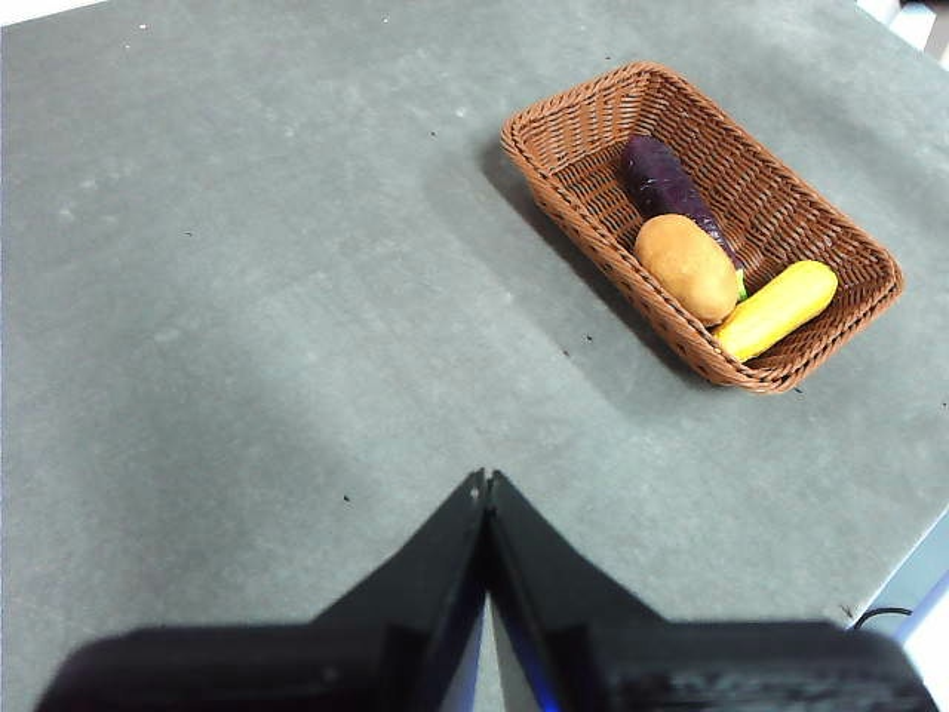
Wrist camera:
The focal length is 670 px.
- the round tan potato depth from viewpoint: 19.3 in.
